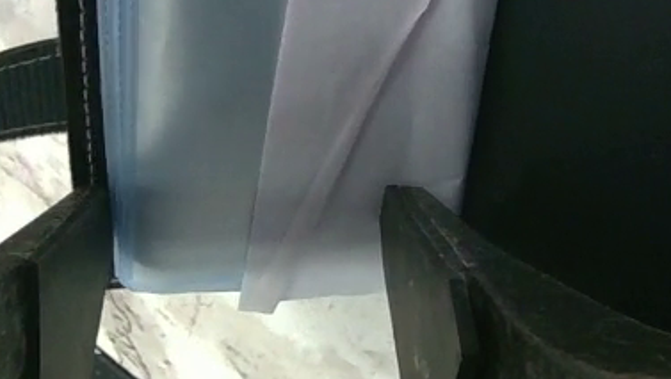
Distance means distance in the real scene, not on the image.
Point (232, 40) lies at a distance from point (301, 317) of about 102 mm.
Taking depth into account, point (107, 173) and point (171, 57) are 29 mm apart.
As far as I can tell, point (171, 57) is 122 mm from the camera.
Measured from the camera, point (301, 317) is 205 mm away.
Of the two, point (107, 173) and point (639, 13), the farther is point (107, 173).
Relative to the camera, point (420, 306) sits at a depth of 118 mm.
